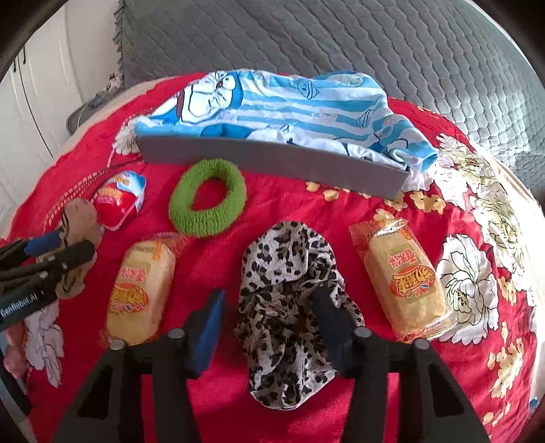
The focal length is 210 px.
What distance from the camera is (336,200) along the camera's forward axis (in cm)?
17.6

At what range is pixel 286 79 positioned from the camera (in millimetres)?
281

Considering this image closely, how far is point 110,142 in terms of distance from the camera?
0.238 metres

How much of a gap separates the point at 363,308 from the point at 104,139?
16.52 inches

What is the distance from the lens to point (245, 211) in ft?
0.546

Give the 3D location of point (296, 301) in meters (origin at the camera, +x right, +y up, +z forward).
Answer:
(0.014, -0.036, 0.113)

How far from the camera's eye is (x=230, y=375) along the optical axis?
0.106 metres

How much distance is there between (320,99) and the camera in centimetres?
28.4

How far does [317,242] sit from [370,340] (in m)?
0.070

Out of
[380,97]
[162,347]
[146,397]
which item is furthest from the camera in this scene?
[380,97]

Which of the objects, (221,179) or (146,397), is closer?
(146,397)

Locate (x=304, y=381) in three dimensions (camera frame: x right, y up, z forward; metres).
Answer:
(0.018, -0.076, 0.091)

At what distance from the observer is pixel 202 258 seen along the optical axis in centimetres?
14.2

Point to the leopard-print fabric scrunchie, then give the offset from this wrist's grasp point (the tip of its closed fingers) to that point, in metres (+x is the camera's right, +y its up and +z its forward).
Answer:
(286,279), offset (0.008, 0.012, -0.008)

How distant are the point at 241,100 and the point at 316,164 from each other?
0.743 feet

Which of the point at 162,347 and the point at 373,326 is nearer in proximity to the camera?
the point at 162,347

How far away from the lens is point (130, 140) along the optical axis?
24.9cm

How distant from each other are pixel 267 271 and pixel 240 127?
0.136 meters
